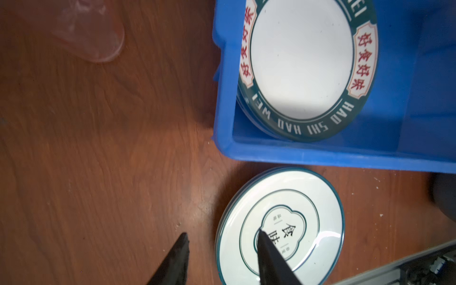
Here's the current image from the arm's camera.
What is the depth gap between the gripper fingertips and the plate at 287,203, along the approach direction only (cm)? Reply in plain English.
11.5 cm ahead.
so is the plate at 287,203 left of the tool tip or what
no
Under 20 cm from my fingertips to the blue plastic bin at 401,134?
no
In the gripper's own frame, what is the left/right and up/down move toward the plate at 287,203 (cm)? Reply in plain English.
You'd move 9.6 cm to the right and 8.7 cm down.
